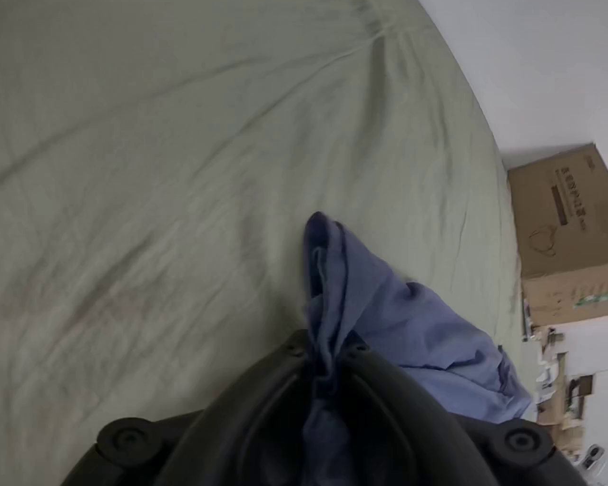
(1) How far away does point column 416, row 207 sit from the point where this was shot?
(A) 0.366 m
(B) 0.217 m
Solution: (B)
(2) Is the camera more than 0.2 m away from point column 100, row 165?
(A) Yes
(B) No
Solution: (B)
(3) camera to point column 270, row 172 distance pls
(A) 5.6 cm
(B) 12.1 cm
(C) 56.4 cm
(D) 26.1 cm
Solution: (B)
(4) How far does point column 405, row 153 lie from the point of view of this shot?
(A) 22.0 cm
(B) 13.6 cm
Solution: (A)
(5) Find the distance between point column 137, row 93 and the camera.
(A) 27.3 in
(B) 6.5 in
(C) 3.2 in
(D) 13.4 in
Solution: (C)
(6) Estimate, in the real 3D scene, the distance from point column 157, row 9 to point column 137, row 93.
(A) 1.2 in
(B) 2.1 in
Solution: (B)
